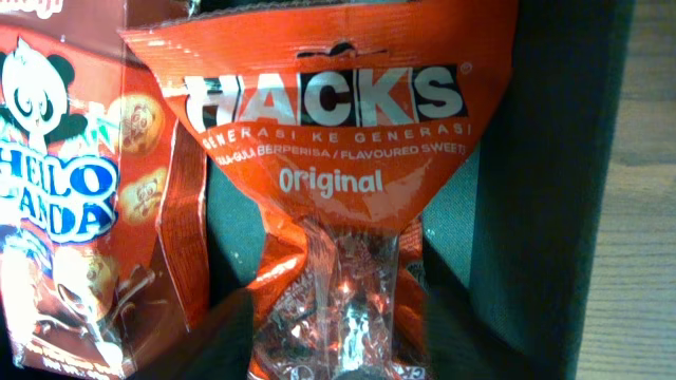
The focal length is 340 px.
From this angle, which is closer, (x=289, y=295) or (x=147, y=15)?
(x=147, y=15)

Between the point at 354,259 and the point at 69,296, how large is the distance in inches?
3.83

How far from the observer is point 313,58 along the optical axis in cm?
10.4

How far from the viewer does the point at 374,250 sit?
11.2 centimetres

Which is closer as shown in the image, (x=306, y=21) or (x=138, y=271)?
(x=306, y=21)

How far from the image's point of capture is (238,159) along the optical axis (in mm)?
110

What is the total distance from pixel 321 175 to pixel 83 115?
0.08 meters

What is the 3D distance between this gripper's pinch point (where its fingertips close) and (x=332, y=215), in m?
0.03

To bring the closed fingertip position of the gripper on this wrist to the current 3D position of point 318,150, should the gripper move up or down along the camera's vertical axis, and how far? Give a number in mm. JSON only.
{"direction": "up", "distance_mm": 47}

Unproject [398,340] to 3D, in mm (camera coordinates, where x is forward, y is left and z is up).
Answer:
(116, -22, -52)

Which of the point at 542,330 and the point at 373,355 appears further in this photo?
the point at 373,355

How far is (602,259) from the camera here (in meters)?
0.15

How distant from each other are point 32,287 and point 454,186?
0.17m

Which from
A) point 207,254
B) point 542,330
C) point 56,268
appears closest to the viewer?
point 542,330

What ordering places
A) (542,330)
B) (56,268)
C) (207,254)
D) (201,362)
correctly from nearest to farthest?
1. (201,362)
2. (542,330)
3. (56,268)
4. (207,254)

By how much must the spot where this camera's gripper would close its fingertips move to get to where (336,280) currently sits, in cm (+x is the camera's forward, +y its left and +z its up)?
(2.1, -0.1, 0.4)

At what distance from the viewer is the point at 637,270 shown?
0.15 metres

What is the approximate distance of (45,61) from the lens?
10.2cm

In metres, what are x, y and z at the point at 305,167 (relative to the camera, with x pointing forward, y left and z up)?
(0.108, 0.009, 0.007)

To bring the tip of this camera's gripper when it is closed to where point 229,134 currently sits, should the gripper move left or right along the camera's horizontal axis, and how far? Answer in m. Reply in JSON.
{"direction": "left", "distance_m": 0.033}

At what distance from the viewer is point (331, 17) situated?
0.10 meters

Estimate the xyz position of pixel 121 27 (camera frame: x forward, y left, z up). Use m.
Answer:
(0.101, 0.063, 0.048)

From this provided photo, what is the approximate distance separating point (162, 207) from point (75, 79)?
51 millimetres

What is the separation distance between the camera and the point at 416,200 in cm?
10.8

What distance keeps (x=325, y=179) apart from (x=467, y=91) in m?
0.05

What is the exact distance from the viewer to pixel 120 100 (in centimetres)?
10.6
